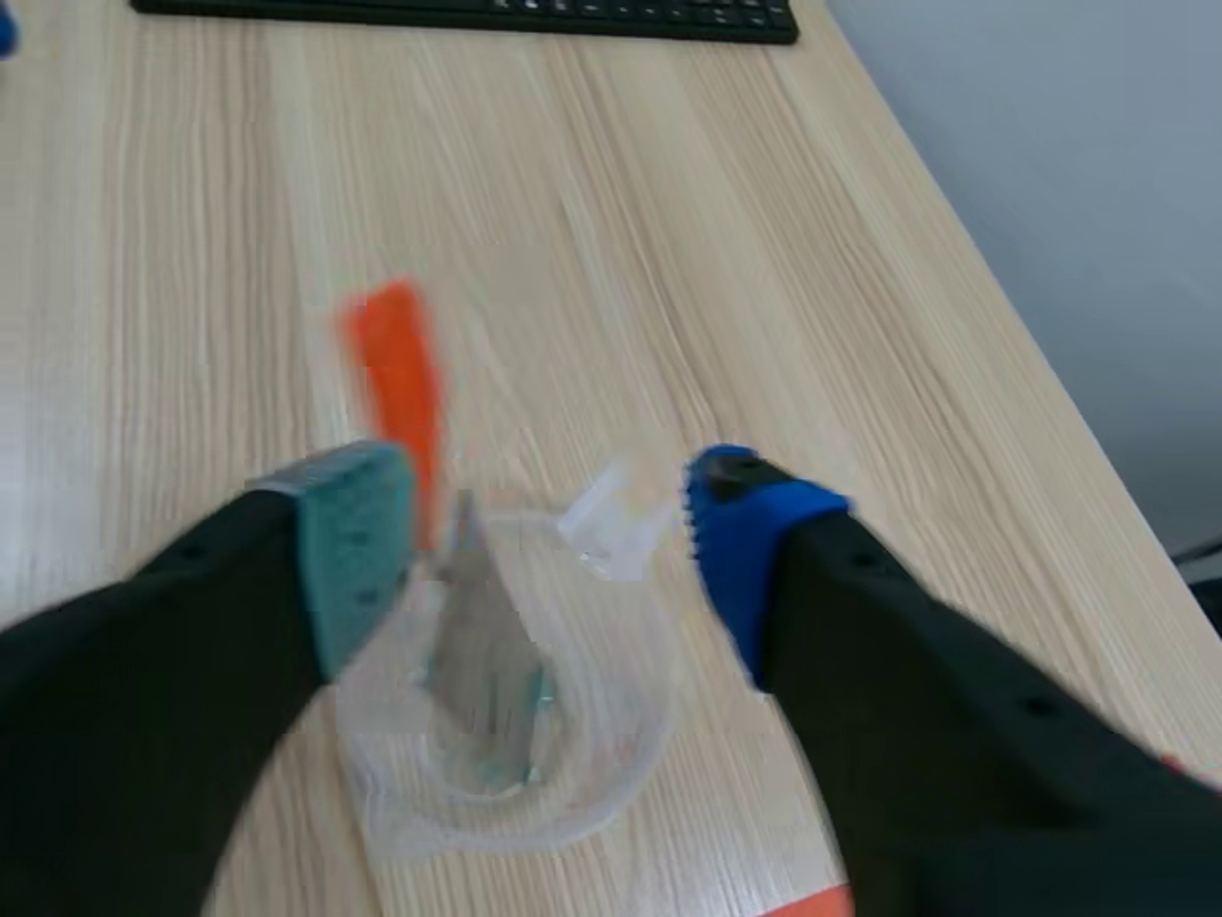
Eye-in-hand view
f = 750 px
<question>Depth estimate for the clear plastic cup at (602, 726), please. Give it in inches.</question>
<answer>~11.2 inches</answer>
